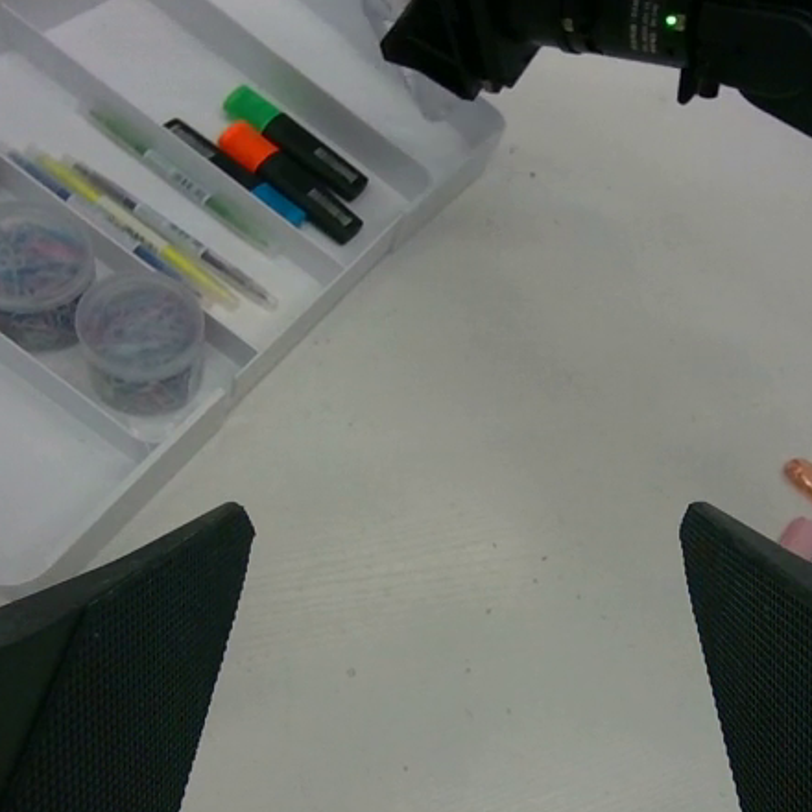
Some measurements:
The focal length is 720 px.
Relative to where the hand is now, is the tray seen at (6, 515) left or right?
left
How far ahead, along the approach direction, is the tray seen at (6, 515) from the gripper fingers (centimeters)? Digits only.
12.4
